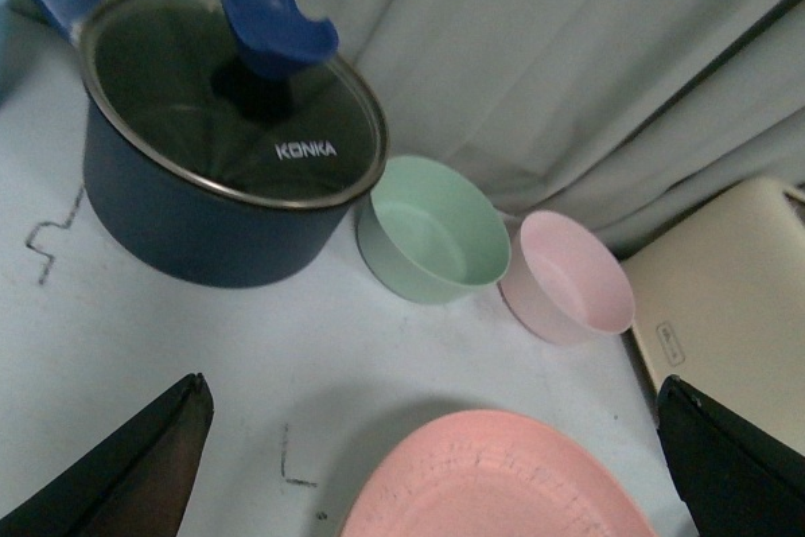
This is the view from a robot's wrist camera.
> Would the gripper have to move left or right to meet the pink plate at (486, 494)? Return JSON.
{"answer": "right"}
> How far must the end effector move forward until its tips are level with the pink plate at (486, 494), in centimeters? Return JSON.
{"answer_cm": 12.7}
